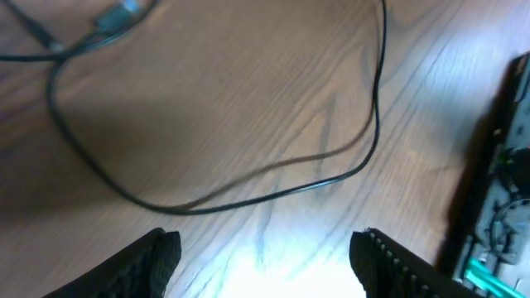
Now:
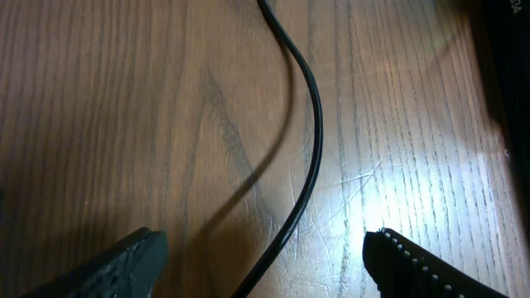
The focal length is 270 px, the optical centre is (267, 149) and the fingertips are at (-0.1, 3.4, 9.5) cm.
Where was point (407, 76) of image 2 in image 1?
[420, 166]
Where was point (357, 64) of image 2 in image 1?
[399, 144]
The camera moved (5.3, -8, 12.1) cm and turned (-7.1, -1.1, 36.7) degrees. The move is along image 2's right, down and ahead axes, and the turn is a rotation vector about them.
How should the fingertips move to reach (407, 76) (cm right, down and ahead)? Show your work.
Same point in image 1: (420, 166)
Lens distortion: small
Corrected for the turn = (420, 166) rotated by (7.1, 1.1, -36.7) degrees = (399, 35)
Parallax in y = 35 - 76 = -41 px
Pixels from centre = 35 - 149 = -114 px
Depth = (focal length × move down - pixels from centre × move ahead) / parallax = (270 × (-8) - (-114) × 12.1) / (-41) = (-2160 - (-1379.4)) / (-41) = -780.6 / (-41) = 19.0 cm
Right of the camera ≈ 10.0 cm
Down from the camera ≈ -5.2 cm
From the fingertips = (right, down, depth) - fingertips = (10.0, -5.2, 19.0) - (-0.1, 3.4, 9.5) = (10.1, -8.6, 9.5) cm
Between the fingers? no
